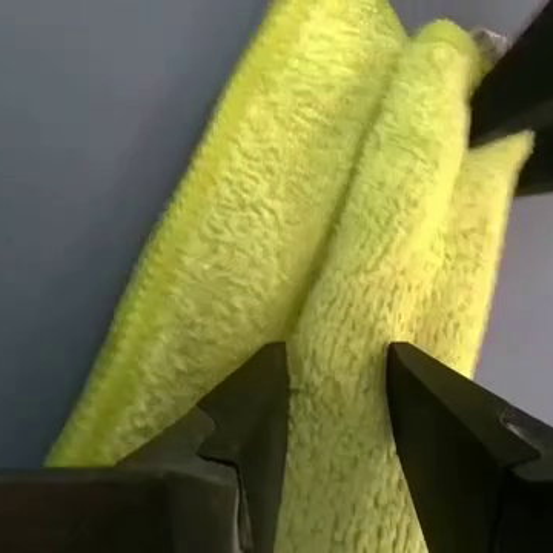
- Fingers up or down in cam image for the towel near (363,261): up
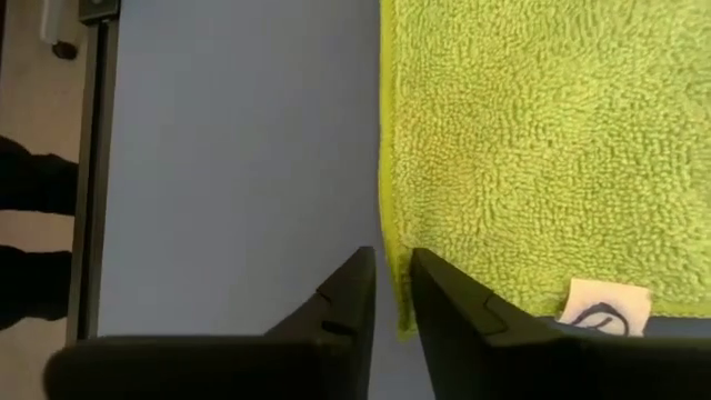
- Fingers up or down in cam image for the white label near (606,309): down
